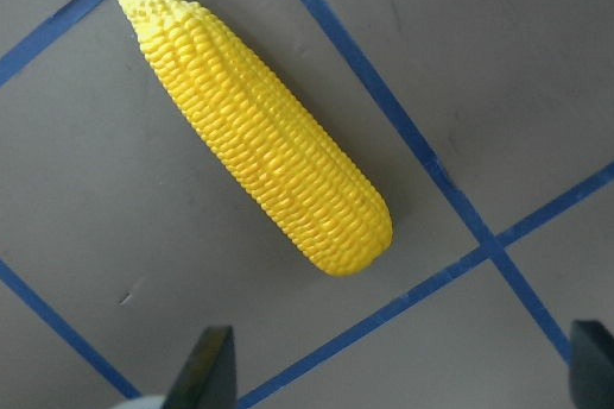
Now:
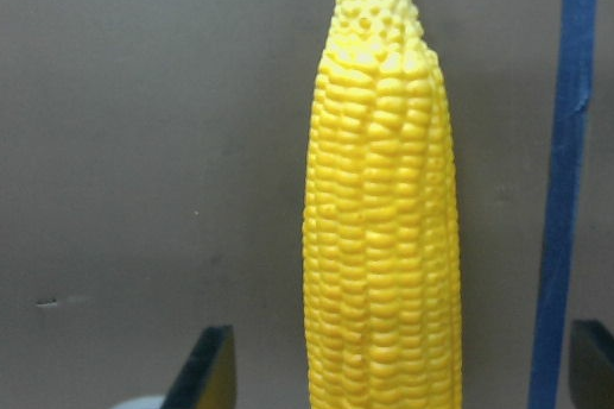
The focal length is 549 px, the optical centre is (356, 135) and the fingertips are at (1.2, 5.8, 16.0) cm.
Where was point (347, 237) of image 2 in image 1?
[213, 120]
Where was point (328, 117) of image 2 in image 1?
[160, 71]
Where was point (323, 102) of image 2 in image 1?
[154, 66]
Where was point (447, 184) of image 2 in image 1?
[248, 61]
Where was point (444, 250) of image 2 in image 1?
[270, 93]
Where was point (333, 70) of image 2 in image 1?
[145, 47]
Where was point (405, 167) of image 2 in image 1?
[212, 65]
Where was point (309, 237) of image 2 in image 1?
[203, 138]
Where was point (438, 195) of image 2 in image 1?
[244, 68]
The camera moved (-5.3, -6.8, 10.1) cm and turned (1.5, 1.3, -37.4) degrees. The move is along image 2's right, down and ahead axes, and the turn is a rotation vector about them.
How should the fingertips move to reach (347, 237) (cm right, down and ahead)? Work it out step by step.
Match in image 1: (213, 120)
Lens distortion: small
Corrected for the turn = (213, 120) rotated by (-1.5, -1.3, 37.4) degrees = (235, 45)
Parallax in y = 45 − 237 = -192 px
Pixels from centre = 45 − 135 = -90 px
Depth = (focal length × move down − pixels from centre × move ahead) / parallax = (549 × (-6.8) − (-90) × 10.1) / (-192) = (-3733.2 − (-909)) / (-192) = -2824.2 / (-192) = 14.7 cm
Right of the camera = (x − centre x) × depth / focal length = (347 − 356) × 14.7 / 549 = -0.2 cm
Down from the camera = (y − centre y) × depth / focal length = (237 − 135) × 14.7 / 549 = 2.7 cm
From the fingertips = (right, down, depth) − fingertips = (-0.2, 2.7, 14.7) − (1.2, 5.8, 16.0) = (-1.4, -3.1, -1.3) cm
Between the fingers? no
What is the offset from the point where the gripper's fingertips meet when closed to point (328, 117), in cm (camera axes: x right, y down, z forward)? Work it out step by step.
Match in image 1: (160, 71)
Lens distortion: small
Corrected for the turn = (160, 71) rotated by (-1.5, -1.3, 37.4) degrees = (223, -26)
Parallax in y = -26 − 117 = -143 px
Pixels from centre = -26 − 135 = -161 px
Depth = (focal length × move down − pixels from centre × move ahead) / parallax = (549 × (-6.8) − (-161) × 10.1) / (-143) = (-3733.2 − (-1626.1)) / (-143) = -2107.1 / (-143) = 14.7 cm
Right of the camera = (x − centre x) × depth / focal length = (328 − 356) × 14.7 / 549 = -0.7 cm
Down from the camera = (y − centre y) × depth / focal length = (117 − 135) × 14.7 / 549 = -0.5 cm
From the fingertips = (right, down, depth) − fingertips = (-0.7, -0.5, 14.7) − (1.2, 5.8, 16.0) = (-1.9, -6.3, -1.3) cm
Between the fingers? no
